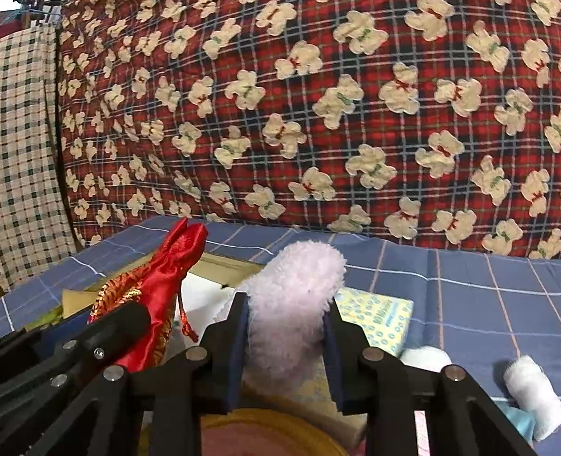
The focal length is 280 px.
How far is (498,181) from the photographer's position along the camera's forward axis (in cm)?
32.5

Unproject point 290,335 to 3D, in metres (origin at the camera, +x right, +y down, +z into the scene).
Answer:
(0.004, 0.038, 0.094)

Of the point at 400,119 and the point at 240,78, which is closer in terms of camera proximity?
the point at 400,119

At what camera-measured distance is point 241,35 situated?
0.377m

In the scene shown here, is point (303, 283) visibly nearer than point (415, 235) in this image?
Yes

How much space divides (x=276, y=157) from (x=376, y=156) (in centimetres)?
16.4

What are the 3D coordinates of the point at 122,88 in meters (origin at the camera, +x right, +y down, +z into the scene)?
(-0.385, -0.339, 0.535)

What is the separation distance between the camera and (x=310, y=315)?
9.6cm

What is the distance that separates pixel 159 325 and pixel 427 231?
16.34 inches

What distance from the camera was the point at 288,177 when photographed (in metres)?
0.457

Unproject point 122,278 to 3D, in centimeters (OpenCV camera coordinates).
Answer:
(-8.4, 2.6, 12.8)

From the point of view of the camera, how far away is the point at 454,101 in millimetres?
306

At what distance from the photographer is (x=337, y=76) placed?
353 mm

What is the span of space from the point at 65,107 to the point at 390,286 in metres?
1.071

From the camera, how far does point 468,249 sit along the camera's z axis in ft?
1.265

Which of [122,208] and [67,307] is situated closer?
[67,307]

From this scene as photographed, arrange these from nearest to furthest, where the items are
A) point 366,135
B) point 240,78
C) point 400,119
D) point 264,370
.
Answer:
point 264,370 < point 400,119 < point 366,135 < point 240,78

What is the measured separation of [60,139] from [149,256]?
807 mm

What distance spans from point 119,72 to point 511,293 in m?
0.884

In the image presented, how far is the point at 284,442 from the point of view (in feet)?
0.363

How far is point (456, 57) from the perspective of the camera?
275 mm

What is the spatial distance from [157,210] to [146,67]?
36.7 cm

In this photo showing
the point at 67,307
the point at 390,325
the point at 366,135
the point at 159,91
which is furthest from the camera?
the point at 159,91
